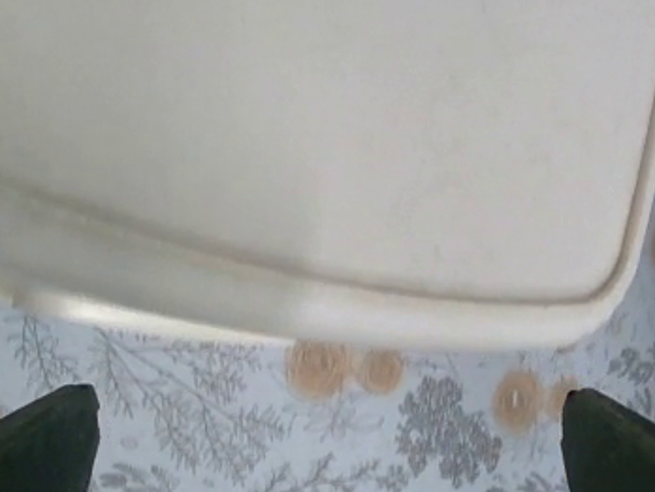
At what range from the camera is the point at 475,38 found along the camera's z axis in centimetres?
23.3

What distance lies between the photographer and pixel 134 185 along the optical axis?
186 millimetres

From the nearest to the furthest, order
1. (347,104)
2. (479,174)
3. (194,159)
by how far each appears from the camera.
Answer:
1. (194,159)
2. (347,104)
3. (479,174)

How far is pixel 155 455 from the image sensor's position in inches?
15.28

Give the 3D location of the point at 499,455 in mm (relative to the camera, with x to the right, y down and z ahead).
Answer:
(108, 131, 496)

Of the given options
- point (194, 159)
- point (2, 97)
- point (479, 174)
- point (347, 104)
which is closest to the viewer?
point (2, 97)

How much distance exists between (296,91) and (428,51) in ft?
0.142

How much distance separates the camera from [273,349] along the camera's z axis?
1.371ft

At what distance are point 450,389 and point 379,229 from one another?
0.913 feet

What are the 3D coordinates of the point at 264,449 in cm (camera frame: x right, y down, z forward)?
(-3.3, 10.6, 41.6)

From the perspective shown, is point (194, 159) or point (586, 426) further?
point (194, 159)

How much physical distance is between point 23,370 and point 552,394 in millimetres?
325

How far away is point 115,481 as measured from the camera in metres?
0.379

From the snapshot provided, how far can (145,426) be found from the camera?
1.264 ft

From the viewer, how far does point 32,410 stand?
0.413 ft

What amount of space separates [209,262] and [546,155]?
0.113 meters

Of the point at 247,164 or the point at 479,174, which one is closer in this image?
the point at 247,164

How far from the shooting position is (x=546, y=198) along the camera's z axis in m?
0.248

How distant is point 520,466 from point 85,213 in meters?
0.397

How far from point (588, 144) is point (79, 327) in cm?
23.6

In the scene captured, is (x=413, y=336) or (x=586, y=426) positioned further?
(x=413, y=336)

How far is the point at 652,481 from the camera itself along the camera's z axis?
103mm

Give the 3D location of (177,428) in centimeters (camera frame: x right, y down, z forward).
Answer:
(-7.3, 9.0, 39.3)
